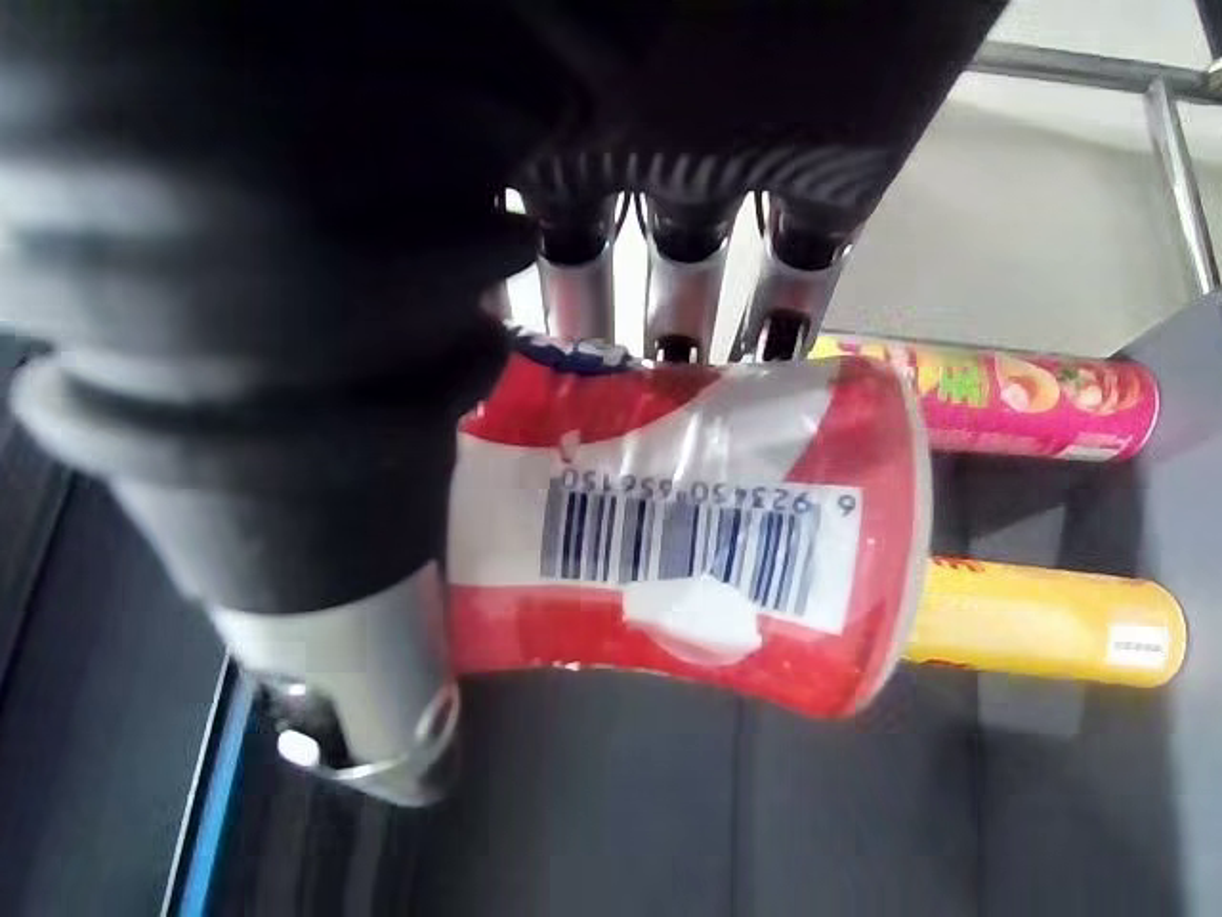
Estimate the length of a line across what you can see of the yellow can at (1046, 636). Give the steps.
True size ~ 5.2 cm
Edge pixels: (1042, 676), (1054, 570)
Size in pixels = sqrt((1054 - 1042)**2 + (676 - 570)**2) = 107 px
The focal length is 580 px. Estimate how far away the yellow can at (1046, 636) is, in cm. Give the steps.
Depth = focal length * true size / size in pixels = 580 * 5.2 / 107 = 28.2 cm
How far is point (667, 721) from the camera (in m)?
0.43
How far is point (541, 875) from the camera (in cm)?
39.4
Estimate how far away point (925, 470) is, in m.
0.09
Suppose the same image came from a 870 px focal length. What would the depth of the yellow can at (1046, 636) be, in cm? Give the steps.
Depth = focal length * true size / size in pixels = 870 * 5.2 / 107 = 42.3 cm
